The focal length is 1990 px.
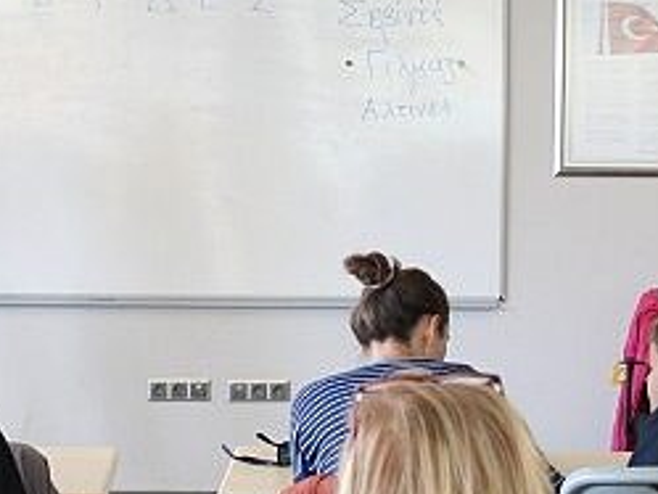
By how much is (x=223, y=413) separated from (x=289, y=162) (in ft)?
3.06

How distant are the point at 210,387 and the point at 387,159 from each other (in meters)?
1.02

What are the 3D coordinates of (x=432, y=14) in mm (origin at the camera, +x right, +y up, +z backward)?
(356, 808, -7000)

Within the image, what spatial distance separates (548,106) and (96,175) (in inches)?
63.0

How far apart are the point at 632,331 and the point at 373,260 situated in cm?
267

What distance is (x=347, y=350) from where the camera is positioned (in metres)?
7.12

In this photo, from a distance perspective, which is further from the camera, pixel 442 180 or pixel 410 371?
pixel 442 180

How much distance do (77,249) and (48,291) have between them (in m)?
0.18

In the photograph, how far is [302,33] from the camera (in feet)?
22.9

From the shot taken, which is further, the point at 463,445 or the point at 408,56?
the point at 408,56

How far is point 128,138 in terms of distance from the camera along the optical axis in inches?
275

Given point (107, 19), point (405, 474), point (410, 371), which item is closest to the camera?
point (405, 474)

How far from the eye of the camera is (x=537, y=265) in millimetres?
7118

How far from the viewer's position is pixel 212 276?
278 inches

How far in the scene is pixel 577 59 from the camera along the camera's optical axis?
7.05 m

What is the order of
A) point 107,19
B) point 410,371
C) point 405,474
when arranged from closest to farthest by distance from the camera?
point 405,474 < point 410,371 < point 107,19

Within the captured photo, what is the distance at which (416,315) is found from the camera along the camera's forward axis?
13.2 ft

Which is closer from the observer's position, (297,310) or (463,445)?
(463,445)

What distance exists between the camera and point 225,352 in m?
7.11

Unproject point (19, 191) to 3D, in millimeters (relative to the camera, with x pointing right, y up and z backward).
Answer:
(-1089, 197, -6980)

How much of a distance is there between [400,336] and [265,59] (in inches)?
122

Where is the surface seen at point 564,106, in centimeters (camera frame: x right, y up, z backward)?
(81, 49, -705)

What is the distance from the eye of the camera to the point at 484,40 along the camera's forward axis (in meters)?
7.02
